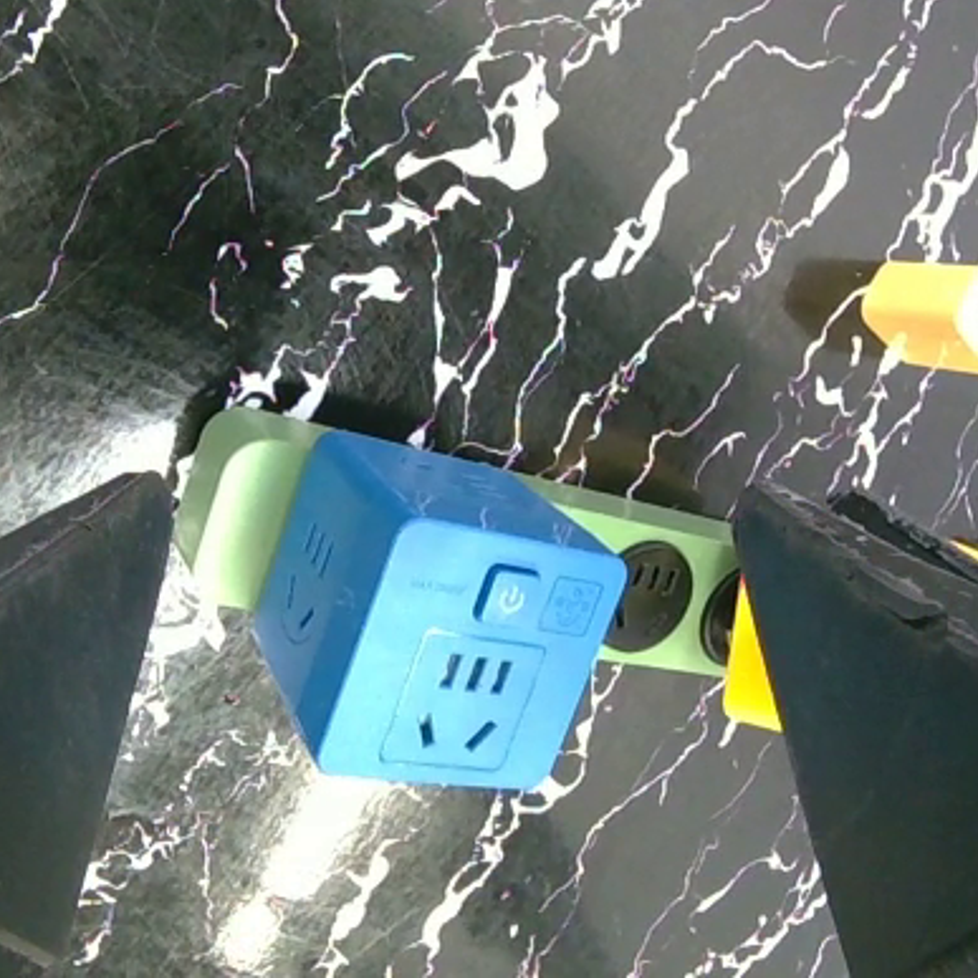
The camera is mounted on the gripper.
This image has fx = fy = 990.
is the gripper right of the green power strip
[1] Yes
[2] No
[1]

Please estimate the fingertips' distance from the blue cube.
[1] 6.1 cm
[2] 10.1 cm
[1]

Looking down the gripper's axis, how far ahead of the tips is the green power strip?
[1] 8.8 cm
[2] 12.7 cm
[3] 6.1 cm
[3]

